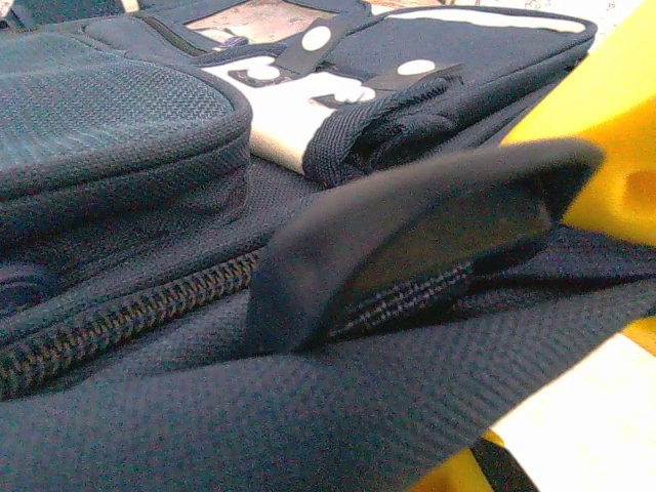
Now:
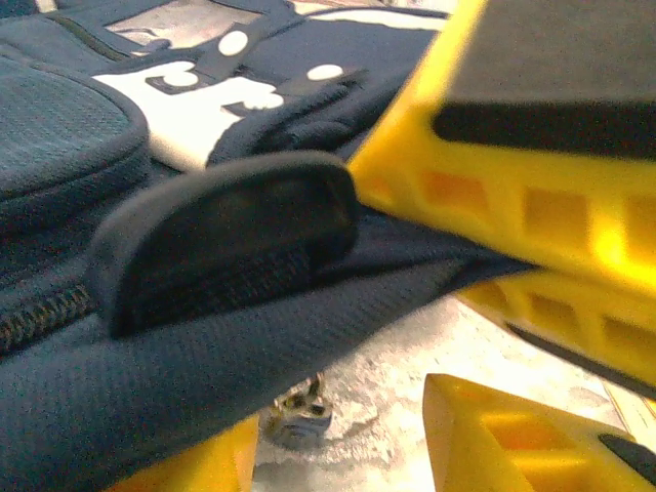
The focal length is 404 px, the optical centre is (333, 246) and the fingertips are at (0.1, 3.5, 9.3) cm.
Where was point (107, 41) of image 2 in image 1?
[187, 38]
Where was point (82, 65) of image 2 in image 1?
[167, 58]
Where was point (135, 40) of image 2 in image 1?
[213, 37]
